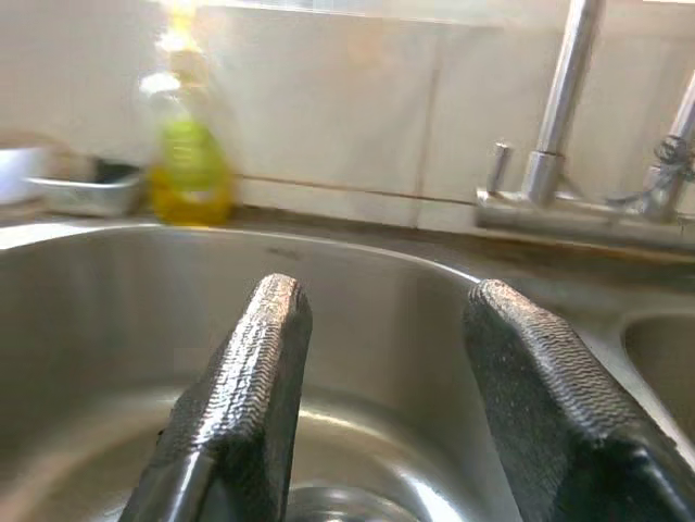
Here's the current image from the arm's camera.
<question>Give me the range from the camera to the surface at (204, 234). Report lengths in cm. Leave out the unit.</question>
<answer>40.3</answer>
<question>What is the direct line distance between the surface at (99, 185) and the surface at (412, 276)? Report lengths in cm. Leave out the unit.</question>
<answer>28.3</answer>
<question>What is the depth value of the surface at (99, 185)? Report lengths in cm. Leave out the unit.</question>
<answer>38.0</answer>
